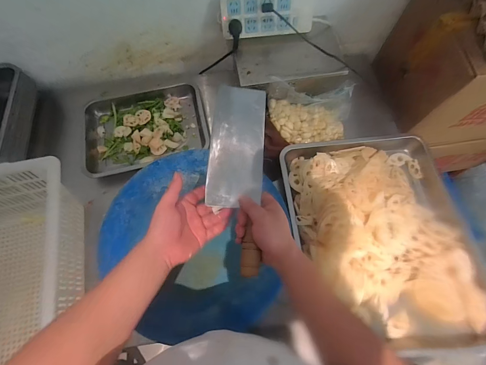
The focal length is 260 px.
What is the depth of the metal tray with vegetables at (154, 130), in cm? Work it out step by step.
Edges: (85, 142), (205, 116)
True size ~ 35.8 cm
Size in pixels = sqrt((205 - 85)**2 + (142 - 116)**2) = 123 px
Depth = focal length * true size / size in pixels = 260 * 35.8 / 123 = 75.7 cm
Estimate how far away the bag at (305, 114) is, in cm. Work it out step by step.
Edges: (267, 108), (350, 108)
True size ~ 20.8 cm
Size in pixels = 350 - 267 = 83 px
Depth = focal length * true size / size in pixels = 260 * 20.8 / 83 = 65.2 cm
